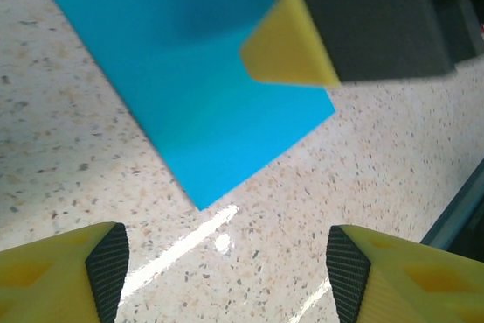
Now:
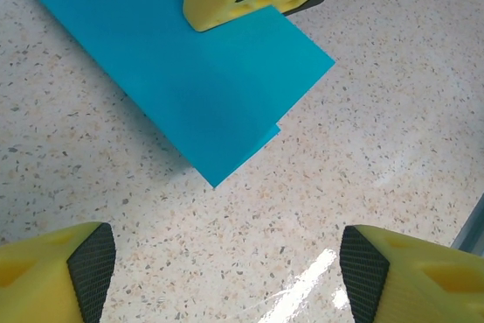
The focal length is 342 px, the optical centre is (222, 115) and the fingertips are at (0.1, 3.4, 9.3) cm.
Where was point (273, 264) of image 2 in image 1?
[243, 269]
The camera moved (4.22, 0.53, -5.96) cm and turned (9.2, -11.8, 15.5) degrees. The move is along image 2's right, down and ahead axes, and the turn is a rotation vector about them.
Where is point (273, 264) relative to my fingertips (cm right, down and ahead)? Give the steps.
Same point in image 1: (243, 269)
Lens distortion: small
Corrected for the turn = (243, 269) rotated by (-9.2, 11.8, -15.5) degrees = (376, 327)
Disparity in x = 376 − 273 = 103 px
Pixels from centre = 376 − 222 = 154 px
Depth = (focal length × move right − pixels from centre × move ahead) ÷ disparity = (342 × 4.22 − 154 × (-5.96)) ÷ 103 = (1443.24 − (-917.84)) ÷ 103 = 2361.08 ÷ 103 = 22.9 cm
Right of the camera = (x − centre x) × depth ÷ focal length = (273 − 222) × 22.9 ÷ 342 = 3.4 cm
Down from the camera = (y − centre y) × depth ÷ focal length = (264 − 115) × 22.9 ÷ 342 = 10.0 cm
Offset = (right, down, depth) − fingertips = (3.4, 10.0, 22.9) − (0.1, 3.4, 9.3) = (3.3, 6.6, 13.6) cm
If I closed now, would that point be between the fingertips? no
